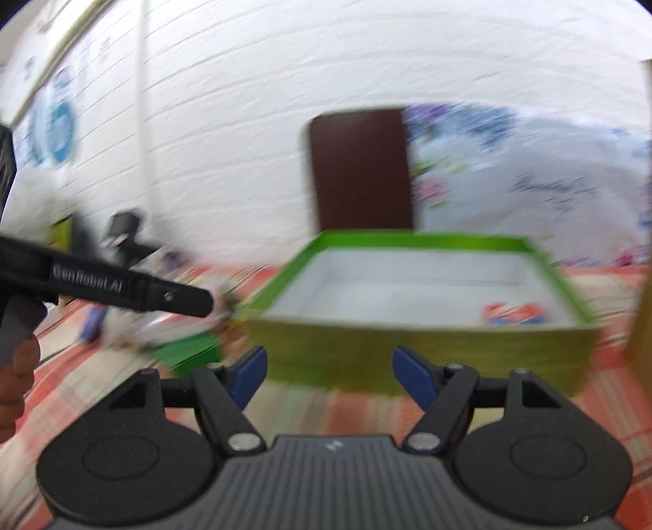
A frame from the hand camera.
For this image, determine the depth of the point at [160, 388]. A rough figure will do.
Roughly 3 in.

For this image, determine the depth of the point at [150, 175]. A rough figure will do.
Roughly 21 in.

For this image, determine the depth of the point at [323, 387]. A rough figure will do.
Roughly 9 in.

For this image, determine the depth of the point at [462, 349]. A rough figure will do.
Roughly 7 in.

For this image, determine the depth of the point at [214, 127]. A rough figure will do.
Roughly 19 in.

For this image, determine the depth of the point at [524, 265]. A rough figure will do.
Roughly 13 in.

